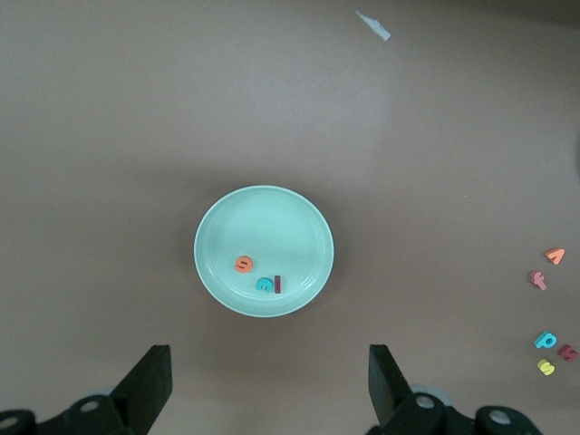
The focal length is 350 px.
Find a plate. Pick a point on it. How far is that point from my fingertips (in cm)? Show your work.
Where the fingertips would meet: pixel (270, 354), depth ≈ 16.4 cm
Plate: pixel (266, 224), depth ≈ 51.1 cm
Forward = object depth - fingertip depth = 51.1 - 16.4 = 34.7 cm
Right of the fingertips ≈ -2.7 cm
Down from the fingertips ≈ -5.8 cm
Distance = sqrt(forward^2 + right^2 + down^2) = sqrt(34.7^2 + (-2.7)^2 + (-5.8)^2) = 35.3 cm
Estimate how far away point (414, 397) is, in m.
0.109
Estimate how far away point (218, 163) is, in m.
0.492
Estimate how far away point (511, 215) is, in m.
0.524
